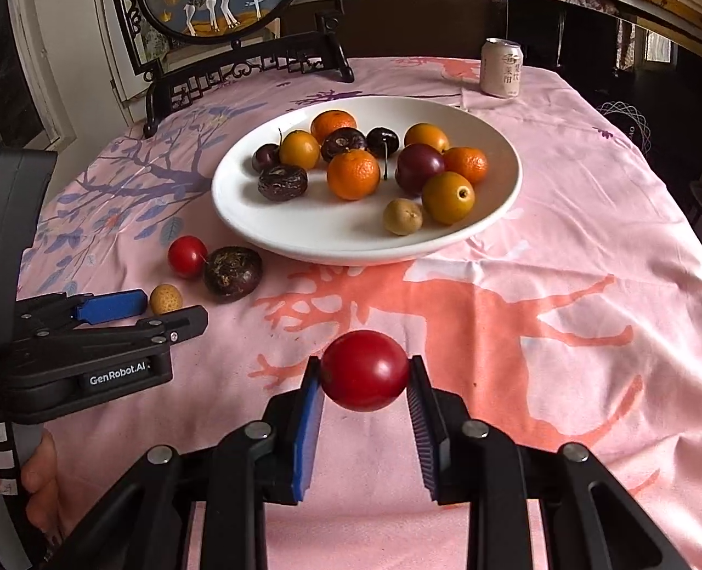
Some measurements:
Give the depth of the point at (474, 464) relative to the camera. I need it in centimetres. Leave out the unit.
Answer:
6.8
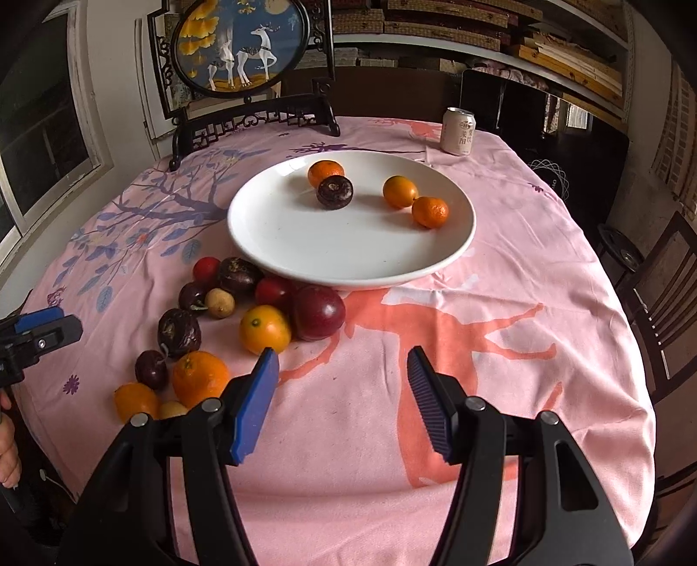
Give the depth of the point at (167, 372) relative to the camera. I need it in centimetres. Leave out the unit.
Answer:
16.5
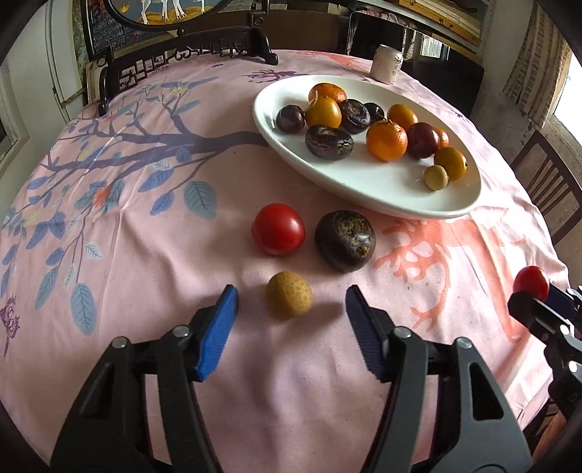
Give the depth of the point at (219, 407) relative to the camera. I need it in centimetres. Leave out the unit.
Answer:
8.6
